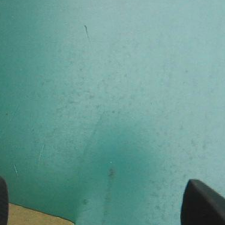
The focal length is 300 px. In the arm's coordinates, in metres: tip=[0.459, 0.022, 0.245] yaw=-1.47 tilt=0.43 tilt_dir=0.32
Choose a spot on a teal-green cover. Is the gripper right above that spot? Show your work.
Teal-green cover: pixel (140, 81)
Going straight down, the gripper lands at: (109, 164)
Offset right in the picture: about 0.030 m
Offset up in the picture: about 0.081 m
Picture right, in the arm's axes = (cos(yaw), sin(yaw)) = (cos(-1.47), sin(-1.47)) = (0.101, -0.995)
Picture up, in the arm's axes = (-sin(yaw), cos(yaw)) = (0.995, 0.101)
Move = offset right * picture right + offset up * picture up = 0.030 * (0.101, -0.995) + 0.081 * (0.995, 0.101) = (0.084, -0.022) m
Goal = tip + move = (0.459, 0.022) + (0.084, -0.022) = (0.543, 0.000) m
Distance to move = sqrt(0.084^2 + (-0.022)^2) = 0.087 m
Lined up (within 0.02 m)? 0.087 >= 0.02, so no
